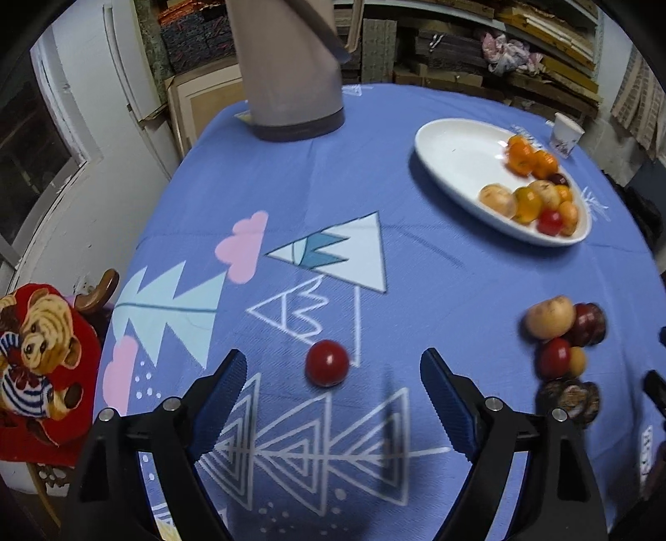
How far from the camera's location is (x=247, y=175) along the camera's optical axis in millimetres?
302

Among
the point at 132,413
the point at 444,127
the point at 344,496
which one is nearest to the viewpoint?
the point at 344,496

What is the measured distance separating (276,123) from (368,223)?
0.232m

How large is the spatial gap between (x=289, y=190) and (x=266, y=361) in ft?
0.628

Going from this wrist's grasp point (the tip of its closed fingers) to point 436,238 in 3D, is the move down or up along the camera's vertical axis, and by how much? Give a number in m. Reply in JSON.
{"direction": "up", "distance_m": 0.077}

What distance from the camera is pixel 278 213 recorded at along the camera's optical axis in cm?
26.0

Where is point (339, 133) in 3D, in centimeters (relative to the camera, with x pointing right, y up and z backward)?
(0.8, 23.1, -34.8)

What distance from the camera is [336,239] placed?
0.774ft

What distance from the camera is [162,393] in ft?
0.534

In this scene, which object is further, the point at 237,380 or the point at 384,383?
the point at 384,383

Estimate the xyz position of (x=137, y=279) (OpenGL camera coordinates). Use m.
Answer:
(-0.211, 0.004, -0.214)

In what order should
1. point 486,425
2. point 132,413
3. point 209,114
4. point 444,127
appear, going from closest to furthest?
point 486,425, point 132,413, point 444,127, point 209,114

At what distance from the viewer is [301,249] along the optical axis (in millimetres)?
232

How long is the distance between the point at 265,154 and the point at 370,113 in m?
0.210

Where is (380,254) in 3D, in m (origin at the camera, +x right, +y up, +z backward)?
(0.041, 0.025, -0.223)

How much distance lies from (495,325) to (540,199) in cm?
15.7

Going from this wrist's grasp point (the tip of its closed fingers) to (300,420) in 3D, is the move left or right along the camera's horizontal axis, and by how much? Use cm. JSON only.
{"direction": "left", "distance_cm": 2.3}

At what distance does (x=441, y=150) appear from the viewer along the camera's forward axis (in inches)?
11.53

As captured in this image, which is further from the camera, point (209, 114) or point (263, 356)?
point (209, 114)

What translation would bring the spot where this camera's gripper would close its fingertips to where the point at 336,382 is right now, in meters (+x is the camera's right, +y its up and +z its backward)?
(0.001, -0.029, -0.026)

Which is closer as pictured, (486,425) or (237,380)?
(486,425)

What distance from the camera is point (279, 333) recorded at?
0.632 ft

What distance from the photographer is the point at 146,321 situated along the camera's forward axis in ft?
0.631

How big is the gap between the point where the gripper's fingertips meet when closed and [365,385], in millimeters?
57

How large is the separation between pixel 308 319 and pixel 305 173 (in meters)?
0.190

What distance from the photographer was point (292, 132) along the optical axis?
1.092ft

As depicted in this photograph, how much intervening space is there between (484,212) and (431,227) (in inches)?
2.22
